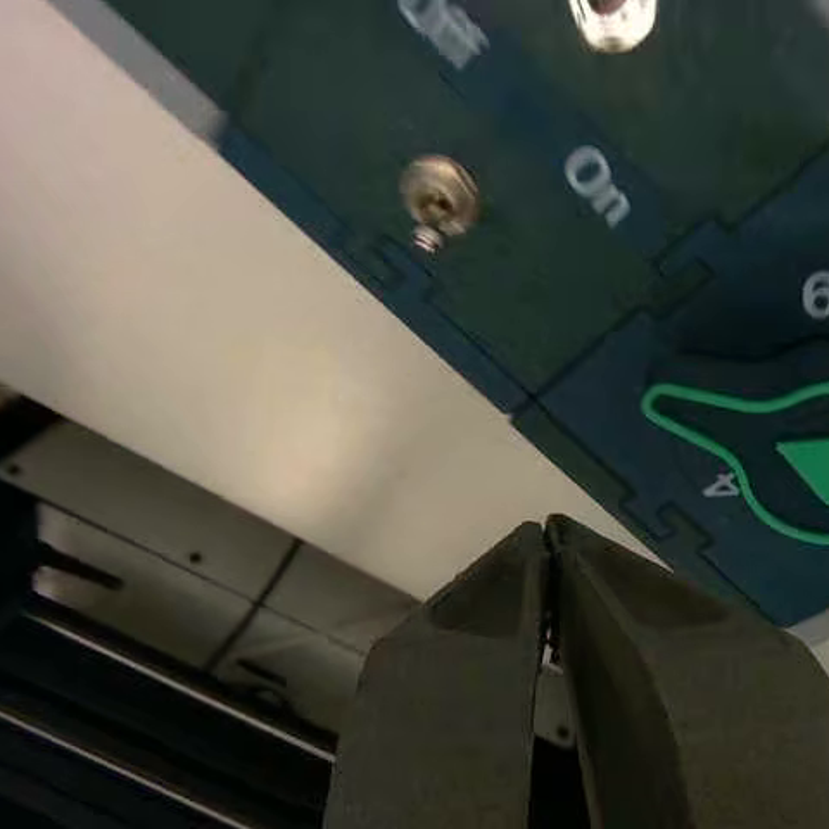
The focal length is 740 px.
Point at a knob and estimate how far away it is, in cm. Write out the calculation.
Pixel: (816, 460)
Edges: (787, 352), (809, 542)
Apparent size = sqrt((809 - 787)^2 + (542 - 352)^2) = 191 px
Actual size: about 4.3 cm
Depth = focal length * actual size / apparent size = 740 * 4.3 / 191 = 16.7 cm
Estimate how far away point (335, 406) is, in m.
0.31
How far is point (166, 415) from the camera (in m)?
0.34
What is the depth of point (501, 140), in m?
0.16
